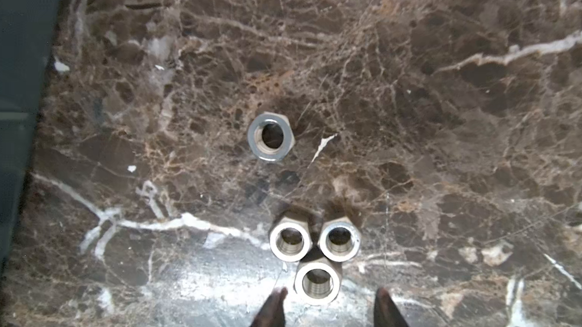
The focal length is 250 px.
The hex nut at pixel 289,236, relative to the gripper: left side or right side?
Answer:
left
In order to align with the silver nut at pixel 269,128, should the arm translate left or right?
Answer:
left
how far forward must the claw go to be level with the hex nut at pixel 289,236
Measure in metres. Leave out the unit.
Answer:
0.045
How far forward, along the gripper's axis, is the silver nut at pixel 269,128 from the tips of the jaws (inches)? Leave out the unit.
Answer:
2.4
